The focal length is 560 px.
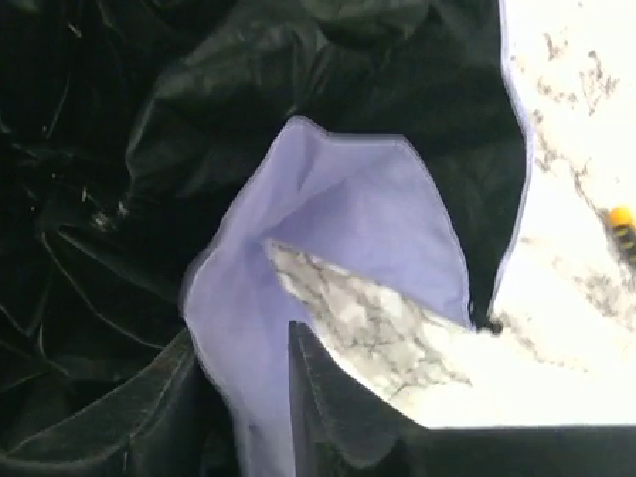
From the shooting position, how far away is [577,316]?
0.374 m

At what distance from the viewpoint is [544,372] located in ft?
1.201

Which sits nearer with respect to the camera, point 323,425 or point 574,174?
point 323,425

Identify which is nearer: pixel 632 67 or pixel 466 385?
pixel 466 385

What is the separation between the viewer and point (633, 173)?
0.393m

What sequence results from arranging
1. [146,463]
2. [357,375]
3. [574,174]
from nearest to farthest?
[146,463] → [357,375] → [574,174]

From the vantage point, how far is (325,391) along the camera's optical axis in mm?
94

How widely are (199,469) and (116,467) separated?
0.204 feet

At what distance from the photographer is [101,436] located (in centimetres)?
7.3

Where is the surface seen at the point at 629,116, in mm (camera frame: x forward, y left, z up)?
(399, -212, 83)

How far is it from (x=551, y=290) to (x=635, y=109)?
14.0cm

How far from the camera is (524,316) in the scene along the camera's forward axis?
371 mm

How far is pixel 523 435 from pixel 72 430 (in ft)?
0.212

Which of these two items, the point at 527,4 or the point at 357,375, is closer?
the point at 357,375

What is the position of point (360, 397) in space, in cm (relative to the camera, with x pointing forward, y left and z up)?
(9.3, -0.7, -2.6)

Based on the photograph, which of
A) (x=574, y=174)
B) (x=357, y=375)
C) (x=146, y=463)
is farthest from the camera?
(x=574, y=174)

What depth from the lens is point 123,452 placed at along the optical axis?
66 millimetres

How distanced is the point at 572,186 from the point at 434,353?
147 mm

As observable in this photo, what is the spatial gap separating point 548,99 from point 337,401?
364 mm

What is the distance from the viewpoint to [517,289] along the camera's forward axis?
374mm

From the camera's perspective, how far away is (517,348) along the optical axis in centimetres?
36.7

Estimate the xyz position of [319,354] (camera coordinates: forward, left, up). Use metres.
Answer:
(0.115, 0.000, -0.024)

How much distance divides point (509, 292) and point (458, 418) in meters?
0.088
